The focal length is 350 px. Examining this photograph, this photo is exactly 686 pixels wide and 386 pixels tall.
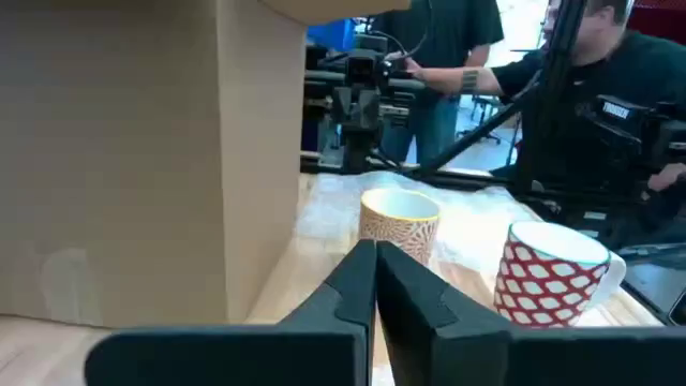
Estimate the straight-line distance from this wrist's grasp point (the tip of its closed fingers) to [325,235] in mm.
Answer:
362

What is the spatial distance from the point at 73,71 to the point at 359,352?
25.0 cm

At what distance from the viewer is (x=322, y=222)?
0.499m

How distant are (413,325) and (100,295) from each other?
304 mm

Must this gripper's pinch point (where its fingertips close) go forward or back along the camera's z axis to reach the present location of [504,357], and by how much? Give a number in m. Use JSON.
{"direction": "back", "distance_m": 0.072}

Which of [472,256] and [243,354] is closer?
[243,354]

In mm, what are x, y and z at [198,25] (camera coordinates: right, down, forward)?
(-82, -95, 191)

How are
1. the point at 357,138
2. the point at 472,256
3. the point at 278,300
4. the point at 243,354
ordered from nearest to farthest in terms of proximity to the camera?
1. the point at 243,354
2. the point at 278,300
3. the point at 472,256
4. the point at 357,138

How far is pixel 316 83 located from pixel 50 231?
42.3 centimetres

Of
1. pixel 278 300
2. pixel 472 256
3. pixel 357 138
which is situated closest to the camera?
pixel 278 300

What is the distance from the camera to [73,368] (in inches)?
10.08

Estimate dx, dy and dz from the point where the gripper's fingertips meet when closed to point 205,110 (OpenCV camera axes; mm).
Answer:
(-96, -71, 101)

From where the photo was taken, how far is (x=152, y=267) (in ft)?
0.841

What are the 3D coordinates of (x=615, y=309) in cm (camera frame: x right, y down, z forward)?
(30.0, 12.6, 38.2)

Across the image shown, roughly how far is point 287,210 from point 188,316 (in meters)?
0.180

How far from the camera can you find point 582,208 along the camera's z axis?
76.2 cm

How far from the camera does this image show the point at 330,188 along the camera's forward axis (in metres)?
0.628

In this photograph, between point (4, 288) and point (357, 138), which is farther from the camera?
point (357, 138)

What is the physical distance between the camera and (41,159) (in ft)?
0.742

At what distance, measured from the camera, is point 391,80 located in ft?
1.849

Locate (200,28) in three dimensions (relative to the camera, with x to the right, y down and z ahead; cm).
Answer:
(-8.1, -9.3, 19.2)

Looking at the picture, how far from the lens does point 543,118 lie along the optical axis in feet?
2.291

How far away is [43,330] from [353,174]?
0.541 metres

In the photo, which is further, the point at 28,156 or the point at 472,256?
the point at 472,256

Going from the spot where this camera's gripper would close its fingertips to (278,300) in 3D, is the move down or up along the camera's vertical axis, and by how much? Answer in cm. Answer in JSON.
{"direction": "down", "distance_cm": 8.4}

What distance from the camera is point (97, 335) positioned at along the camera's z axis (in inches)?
11.20

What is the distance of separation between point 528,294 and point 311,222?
0.950 ft
